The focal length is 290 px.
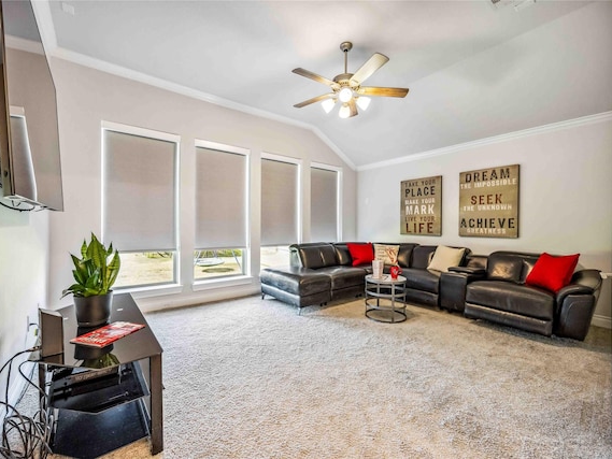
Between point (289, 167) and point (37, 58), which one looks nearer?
point (37, 58)

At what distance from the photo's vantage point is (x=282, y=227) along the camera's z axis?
17.6 ft

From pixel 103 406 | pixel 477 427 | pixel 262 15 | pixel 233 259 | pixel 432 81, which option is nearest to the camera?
pixel 103 406

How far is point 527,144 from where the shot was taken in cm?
418

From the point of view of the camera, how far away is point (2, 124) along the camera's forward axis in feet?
4.05

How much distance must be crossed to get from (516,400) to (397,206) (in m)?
4.21

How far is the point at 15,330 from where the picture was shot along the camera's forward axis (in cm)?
195

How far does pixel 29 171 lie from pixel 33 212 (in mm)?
1219

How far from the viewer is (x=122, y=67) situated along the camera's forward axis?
3.61 meters

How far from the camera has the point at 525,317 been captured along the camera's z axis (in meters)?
3.09

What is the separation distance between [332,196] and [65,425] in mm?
5377

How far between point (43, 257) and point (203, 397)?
2.36 m

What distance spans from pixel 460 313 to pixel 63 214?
5054 mm

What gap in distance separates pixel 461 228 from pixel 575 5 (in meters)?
3.02

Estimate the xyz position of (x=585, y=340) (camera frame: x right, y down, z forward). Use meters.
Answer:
(2.91, 1.15, 3.05)

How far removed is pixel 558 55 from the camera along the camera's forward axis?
3068 mm

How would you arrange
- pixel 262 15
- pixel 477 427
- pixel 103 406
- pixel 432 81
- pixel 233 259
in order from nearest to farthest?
pixel 103 406 < pixel 477 427 < pixel 262 15 < pixel 432 81 < pixel 233 259

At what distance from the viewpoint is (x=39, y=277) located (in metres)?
2.75

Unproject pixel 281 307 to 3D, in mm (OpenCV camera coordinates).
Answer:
(-358, 1123, 4141)

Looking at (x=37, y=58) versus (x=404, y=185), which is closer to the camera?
(x=37, y=58)

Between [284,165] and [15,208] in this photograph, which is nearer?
[15,208]

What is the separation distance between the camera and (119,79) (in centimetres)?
368

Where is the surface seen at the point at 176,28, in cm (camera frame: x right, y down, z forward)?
(-131, -203, 291)
